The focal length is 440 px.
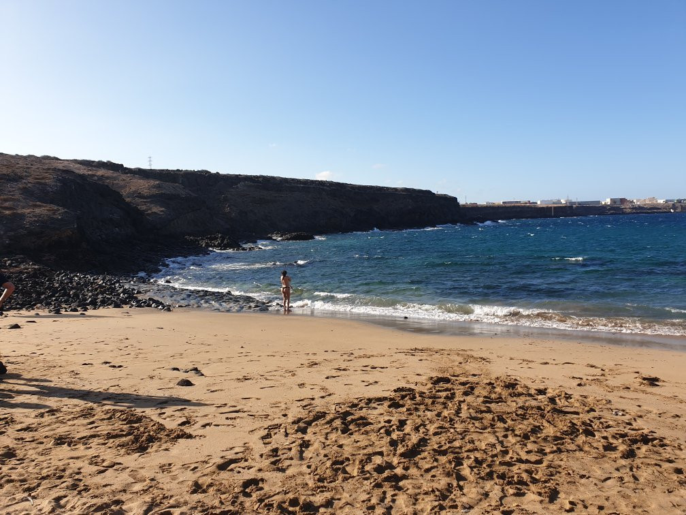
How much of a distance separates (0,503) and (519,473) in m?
4.13

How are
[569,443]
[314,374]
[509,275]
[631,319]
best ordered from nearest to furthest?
1. [569,443]
2. [314,374]
3. [631,319]
4. [509,275]

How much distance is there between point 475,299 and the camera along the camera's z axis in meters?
16.4

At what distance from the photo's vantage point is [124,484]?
3.61 metres

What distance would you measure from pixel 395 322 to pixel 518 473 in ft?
32.2

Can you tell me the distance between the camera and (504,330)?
39.5 ft

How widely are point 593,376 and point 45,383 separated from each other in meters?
8.21

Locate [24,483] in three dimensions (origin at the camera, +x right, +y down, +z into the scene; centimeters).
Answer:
(-257, 182, 356)

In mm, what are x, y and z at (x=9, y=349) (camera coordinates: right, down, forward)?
(-6130, 1693, 8117)

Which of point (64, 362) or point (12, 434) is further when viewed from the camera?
point (64, 362)

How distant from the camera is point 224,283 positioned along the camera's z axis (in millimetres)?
23250

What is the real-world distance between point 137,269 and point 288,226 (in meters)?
45.3

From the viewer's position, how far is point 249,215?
69812mm

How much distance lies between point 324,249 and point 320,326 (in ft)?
103

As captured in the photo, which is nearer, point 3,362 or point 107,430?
point 107,430

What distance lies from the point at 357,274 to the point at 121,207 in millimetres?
27891

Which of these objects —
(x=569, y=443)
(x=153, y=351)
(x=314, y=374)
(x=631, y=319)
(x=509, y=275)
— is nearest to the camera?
(x=569, y=443)

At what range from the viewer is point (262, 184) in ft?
258

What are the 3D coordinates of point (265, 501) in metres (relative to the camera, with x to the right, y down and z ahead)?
(-0.60, 1.88, 3.42)

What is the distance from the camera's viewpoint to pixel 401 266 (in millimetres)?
27500

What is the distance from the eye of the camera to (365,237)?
63719 mm

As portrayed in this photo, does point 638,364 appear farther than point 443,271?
No

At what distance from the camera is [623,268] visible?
23859 millimetres
